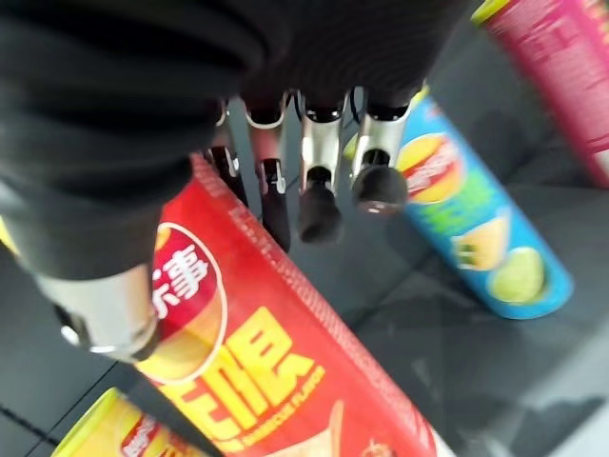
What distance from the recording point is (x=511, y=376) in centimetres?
22.2

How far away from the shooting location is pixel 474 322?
0.29 meters

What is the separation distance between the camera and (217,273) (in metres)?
0.10

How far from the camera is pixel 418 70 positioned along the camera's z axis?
71 millimetres

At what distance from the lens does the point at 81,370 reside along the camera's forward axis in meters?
0.43

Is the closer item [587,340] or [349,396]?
[349,396]

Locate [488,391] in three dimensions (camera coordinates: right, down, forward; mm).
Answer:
(150, 112, 227)

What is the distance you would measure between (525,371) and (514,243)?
9.3cm

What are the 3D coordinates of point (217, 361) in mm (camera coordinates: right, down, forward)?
(-24, 39, 99)

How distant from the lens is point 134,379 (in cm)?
43.9

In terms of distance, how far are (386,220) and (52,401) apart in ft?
1.80

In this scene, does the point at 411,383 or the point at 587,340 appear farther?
the point at 411,383

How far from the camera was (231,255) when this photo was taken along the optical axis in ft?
0.33

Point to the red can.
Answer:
(276, 371)

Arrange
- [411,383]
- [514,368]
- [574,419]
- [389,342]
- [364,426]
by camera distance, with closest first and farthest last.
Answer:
1. [364,426]
2. [574,419]
3. [514,368]
4. [411,383]
5. [389,342]

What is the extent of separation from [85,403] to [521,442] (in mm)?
526

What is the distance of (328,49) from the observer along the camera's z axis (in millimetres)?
60

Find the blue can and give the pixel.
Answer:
(477,237)

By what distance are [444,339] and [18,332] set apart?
1.786ft
